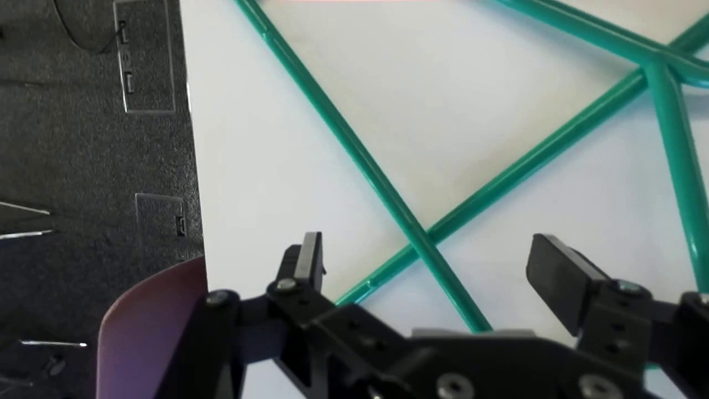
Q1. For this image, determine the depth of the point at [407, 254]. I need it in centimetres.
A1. 19.4

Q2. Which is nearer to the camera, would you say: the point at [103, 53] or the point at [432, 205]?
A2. point at [432, 205]

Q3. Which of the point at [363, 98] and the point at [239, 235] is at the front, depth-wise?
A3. point at [363, 98]

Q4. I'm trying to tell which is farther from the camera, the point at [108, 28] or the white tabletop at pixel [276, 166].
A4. point at [108, 28]

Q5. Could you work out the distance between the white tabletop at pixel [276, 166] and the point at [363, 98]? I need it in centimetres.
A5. 6.3

